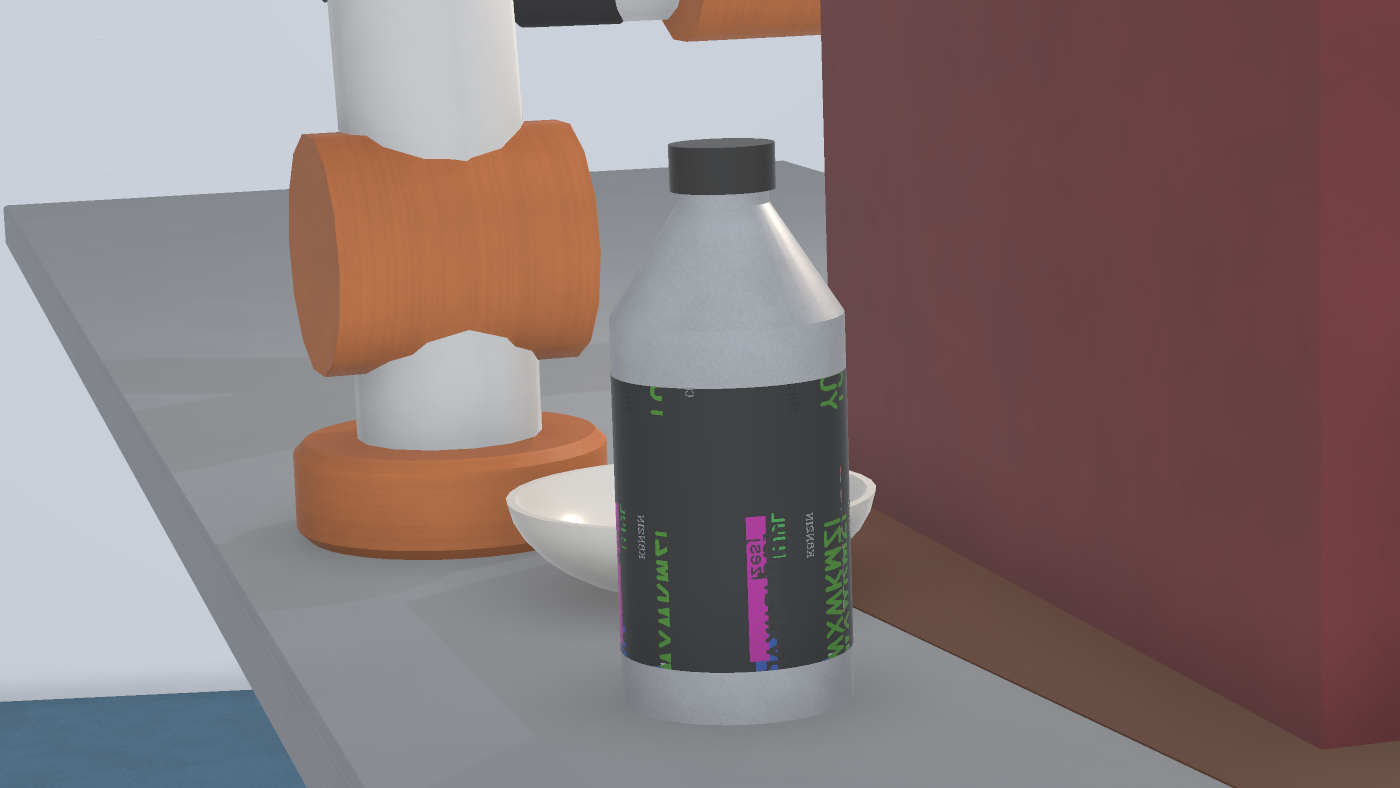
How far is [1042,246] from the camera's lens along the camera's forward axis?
104.0 centimetres

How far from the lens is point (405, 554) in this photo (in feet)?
3.78

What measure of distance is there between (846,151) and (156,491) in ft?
1.15

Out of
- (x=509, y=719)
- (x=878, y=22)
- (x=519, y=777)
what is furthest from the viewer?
(x=878, y=22)

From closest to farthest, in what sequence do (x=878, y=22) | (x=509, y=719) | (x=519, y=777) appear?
(x=519, y=777), (x=509, y=719), (x=878, y=22)

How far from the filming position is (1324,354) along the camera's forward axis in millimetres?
863

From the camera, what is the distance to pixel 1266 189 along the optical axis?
88.6 centimetres

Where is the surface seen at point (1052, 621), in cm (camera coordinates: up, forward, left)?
(-7.0, 103.2, -10.9)

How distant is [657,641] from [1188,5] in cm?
23.0

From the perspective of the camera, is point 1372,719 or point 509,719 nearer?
point 1372,719

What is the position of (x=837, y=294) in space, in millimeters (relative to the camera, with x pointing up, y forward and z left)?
(37, 1236, -51)

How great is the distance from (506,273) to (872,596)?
0.18m

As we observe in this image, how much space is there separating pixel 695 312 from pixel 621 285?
37.26 inches

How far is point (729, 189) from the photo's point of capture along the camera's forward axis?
920 mm

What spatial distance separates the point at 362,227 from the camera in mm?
1138

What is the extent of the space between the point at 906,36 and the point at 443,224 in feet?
0.56

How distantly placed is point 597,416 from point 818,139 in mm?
2709

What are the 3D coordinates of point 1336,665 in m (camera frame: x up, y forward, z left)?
(-0.071, 0.878, -0.168)

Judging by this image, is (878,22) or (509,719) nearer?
(509,719)

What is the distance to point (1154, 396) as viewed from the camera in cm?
96.6

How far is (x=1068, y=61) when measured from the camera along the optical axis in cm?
100.8

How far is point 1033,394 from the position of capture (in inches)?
41.59

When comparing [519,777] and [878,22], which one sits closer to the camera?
[519,777]
